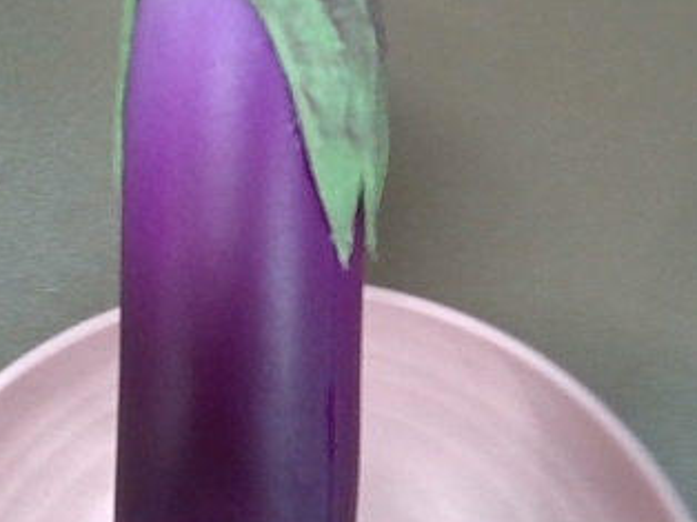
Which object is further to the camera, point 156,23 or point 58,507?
point 58,507

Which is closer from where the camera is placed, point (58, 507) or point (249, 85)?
point (249, 85)

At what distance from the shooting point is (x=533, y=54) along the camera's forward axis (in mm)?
225

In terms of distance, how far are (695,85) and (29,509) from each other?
0.196 meters

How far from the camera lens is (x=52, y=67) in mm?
210

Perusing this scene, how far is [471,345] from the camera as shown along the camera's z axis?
0.627ft

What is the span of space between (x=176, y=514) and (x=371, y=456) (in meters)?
0.100

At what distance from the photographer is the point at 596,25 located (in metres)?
0.228

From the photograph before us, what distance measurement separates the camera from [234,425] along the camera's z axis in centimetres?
10.8

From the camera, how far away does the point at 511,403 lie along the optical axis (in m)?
0.201

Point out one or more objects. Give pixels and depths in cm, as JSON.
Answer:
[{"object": "pink plate", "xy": [529, 505], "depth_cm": 20.9}, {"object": "long purple eggplant", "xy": [240, 414], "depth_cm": 10.8}]

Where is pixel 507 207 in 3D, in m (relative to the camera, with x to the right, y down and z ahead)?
(0.040, -0.013, 0.221)

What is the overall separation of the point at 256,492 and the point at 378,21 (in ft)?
0.207

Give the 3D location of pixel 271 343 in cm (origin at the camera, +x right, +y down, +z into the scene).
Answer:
(-1.0, 1.0, 10.8)

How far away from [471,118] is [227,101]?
0.129 metres

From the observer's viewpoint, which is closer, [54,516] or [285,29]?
[285,29]

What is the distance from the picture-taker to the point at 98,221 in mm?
209

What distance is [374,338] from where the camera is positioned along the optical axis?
0.194m
